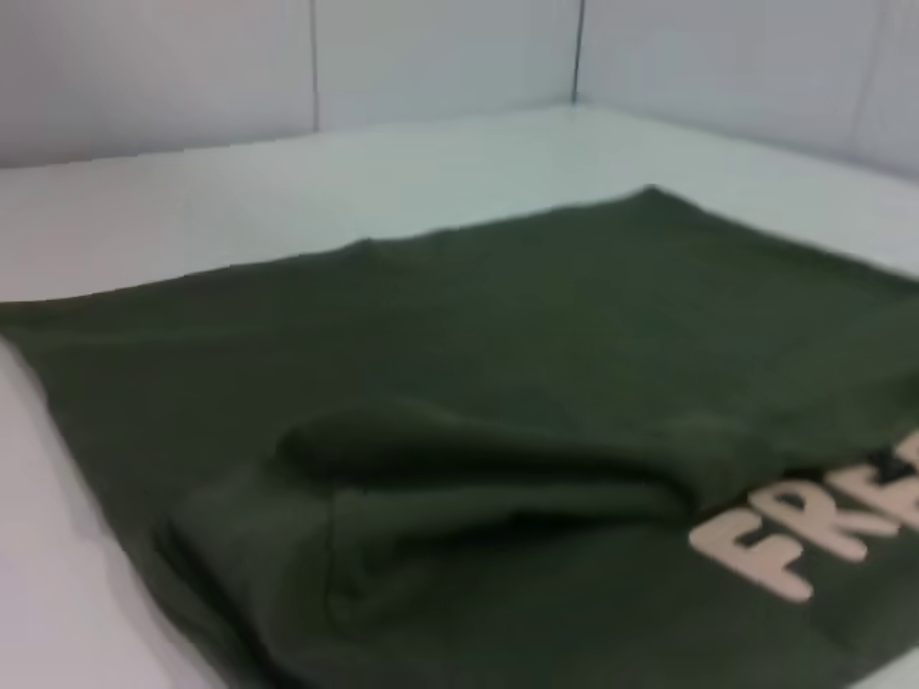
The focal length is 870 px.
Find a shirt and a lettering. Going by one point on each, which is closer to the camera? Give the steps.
Shirt: at (504, 329), depth ≈ 48.8 cm
Lettering: at (806, 530), depth ≈ 33.0 cm
Comparison: 33.0 < 48.8
Closer to the camera: lettering
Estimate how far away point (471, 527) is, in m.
0.31
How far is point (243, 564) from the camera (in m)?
0.29
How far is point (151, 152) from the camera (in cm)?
82.6
